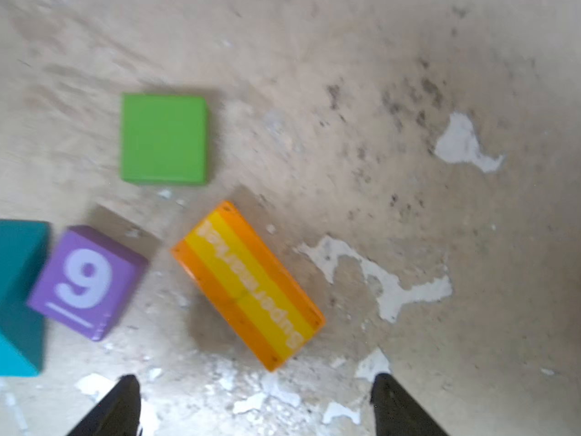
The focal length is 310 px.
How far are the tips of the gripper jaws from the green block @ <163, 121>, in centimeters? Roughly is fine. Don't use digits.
nine centimetres

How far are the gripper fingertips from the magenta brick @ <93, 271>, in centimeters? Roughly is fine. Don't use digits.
seven centimetres

